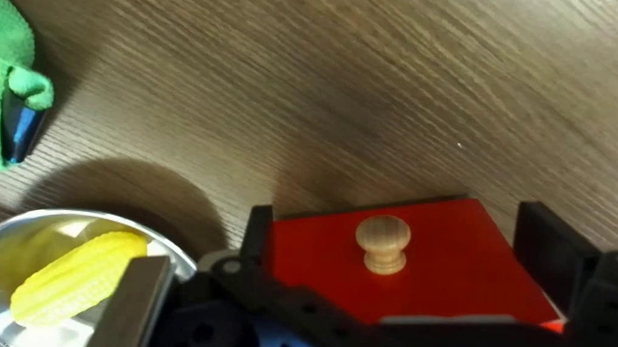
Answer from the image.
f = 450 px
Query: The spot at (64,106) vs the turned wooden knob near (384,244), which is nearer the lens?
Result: the turned wooden knob near (384,244)
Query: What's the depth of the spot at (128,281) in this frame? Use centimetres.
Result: approx. 10.7 cm
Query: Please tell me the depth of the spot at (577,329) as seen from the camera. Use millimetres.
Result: approx. 82 mm
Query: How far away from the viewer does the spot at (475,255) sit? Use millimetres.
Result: approx. 190 mm
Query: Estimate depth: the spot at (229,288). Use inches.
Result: approx. 4.2 in
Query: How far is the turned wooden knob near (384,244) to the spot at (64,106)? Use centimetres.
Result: approx. 16.9 cm
